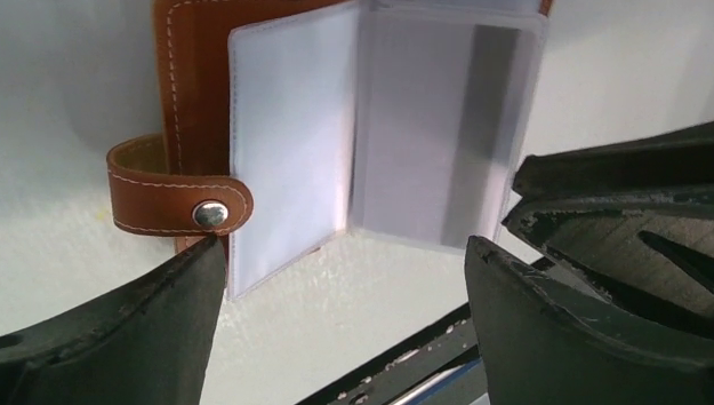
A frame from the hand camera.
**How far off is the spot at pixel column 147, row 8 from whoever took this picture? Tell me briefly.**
Estimated at 5.1 inches.

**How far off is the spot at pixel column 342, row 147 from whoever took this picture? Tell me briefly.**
Estimated at 7.0 inches.

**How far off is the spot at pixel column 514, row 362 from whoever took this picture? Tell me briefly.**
Estimated at 4.2 inches.

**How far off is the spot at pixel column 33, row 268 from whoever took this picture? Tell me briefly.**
Estimated at 6.0 inches.

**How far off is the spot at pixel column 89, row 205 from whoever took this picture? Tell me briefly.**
Estimated at 5.9 inches.

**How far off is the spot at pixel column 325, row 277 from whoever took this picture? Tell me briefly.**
Estimated at 9.1 inches.

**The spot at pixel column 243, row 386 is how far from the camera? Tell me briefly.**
9.5 inches, roughly.

